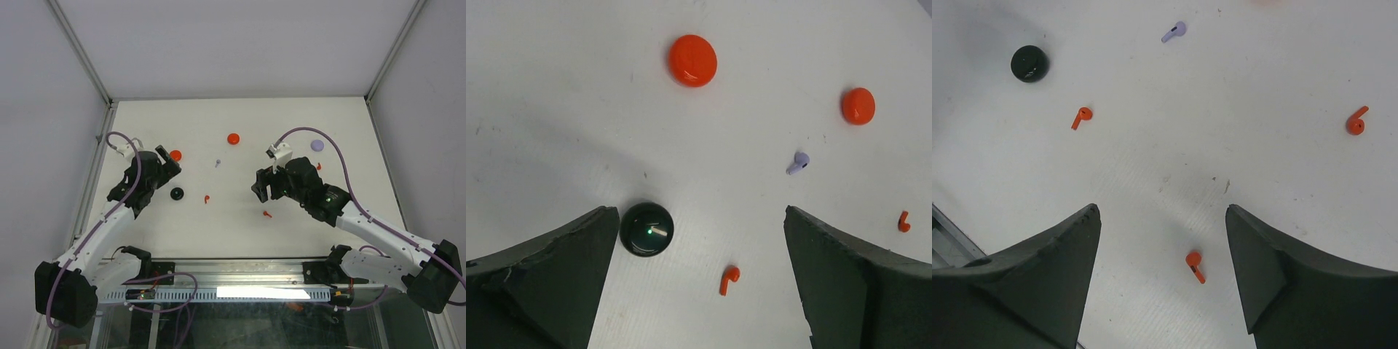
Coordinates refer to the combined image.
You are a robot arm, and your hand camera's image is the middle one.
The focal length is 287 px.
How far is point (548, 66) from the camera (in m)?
0.232
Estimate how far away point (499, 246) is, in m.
0.219
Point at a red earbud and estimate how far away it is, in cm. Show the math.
Pixel: (729, 278)
Opposite edges: (721, 294), (735, 266)
Apparent size = √((735 - 721)² + (294 - 266)²) = 31 px
Real size ≈ 3.2 cm
Depth = focal length × real size / apparent size = 287 × 3.2 / 31 = 29.6 cm
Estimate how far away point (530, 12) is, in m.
0.227
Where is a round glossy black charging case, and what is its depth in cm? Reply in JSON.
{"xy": [647, 229], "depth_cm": 24.8}
